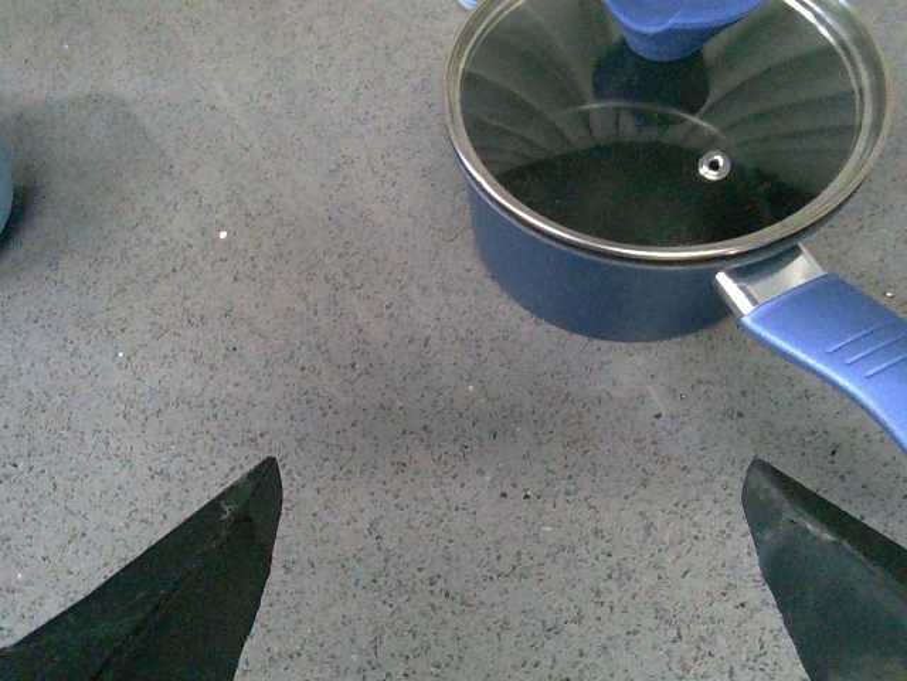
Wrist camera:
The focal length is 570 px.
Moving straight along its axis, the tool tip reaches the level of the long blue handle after 3.5 in.
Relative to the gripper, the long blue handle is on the right.
